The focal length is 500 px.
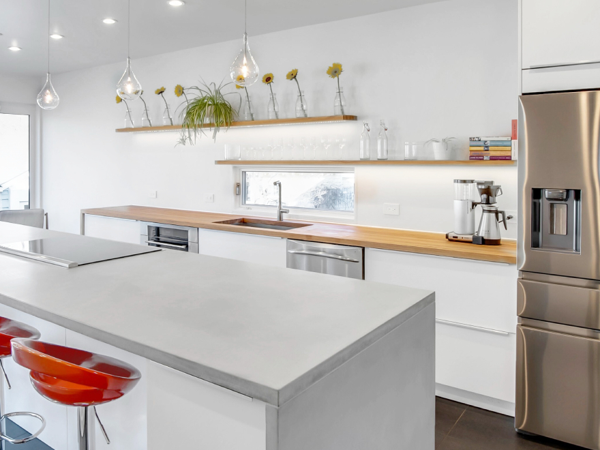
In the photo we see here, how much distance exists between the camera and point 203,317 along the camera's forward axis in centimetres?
158

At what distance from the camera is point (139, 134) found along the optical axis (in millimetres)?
5764

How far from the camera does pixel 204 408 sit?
4.27ft

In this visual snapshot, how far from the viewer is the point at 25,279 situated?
2.07 meters

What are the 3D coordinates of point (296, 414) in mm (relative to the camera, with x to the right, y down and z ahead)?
(-6, 442, 1198)

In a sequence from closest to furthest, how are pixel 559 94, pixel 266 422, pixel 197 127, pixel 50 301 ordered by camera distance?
1. pixel 266 422
2. pixel 50 301
3. pixel 559 94
4. pixel 197 127

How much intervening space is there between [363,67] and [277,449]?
3296 millimetres

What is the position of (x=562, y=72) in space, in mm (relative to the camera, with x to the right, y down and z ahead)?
(1353, -784, 2423)

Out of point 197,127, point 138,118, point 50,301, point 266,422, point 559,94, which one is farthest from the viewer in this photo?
point 138,118

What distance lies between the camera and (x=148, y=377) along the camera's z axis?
56.2 inches

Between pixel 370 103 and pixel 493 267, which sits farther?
pixel 370 103

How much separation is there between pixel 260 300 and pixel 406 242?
1.63m

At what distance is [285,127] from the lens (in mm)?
4429

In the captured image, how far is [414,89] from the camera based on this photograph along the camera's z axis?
3.62 m

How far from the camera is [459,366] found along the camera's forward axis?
2956mm

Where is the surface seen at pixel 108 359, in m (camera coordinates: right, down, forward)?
(-0.65, 0.45, 1.76)

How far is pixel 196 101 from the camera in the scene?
15.5ft

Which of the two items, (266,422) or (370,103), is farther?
(370,103)

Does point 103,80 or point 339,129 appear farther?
point 103,80

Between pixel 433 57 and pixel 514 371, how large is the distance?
2.19 m

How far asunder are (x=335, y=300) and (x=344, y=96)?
2599mm

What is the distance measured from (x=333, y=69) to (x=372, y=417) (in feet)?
9.91

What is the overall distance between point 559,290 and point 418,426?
1.17 m
